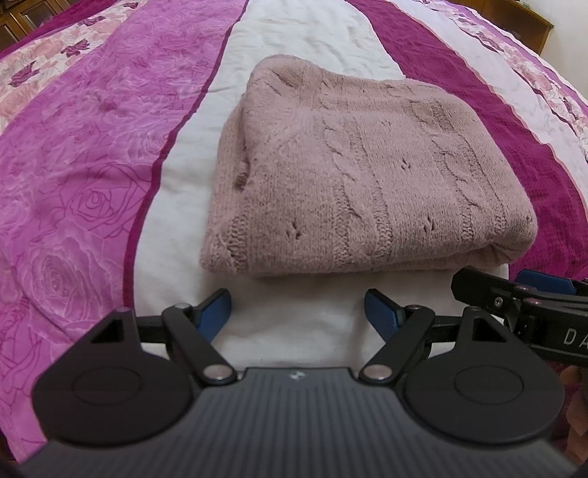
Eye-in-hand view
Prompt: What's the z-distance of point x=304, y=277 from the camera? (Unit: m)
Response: 0.153 metres

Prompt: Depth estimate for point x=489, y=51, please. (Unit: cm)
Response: 48.9 centimetres

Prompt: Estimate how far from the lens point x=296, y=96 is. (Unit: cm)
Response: 20.2 centimetres

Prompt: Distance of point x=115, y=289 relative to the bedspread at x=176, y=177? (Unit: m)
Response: 0.095 metres

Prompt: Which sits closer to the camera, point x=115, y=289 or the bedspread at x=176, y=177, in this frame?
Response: point x=115, y=289

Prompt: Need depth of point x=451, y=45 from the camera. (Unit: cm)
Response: 45.5 centimetres

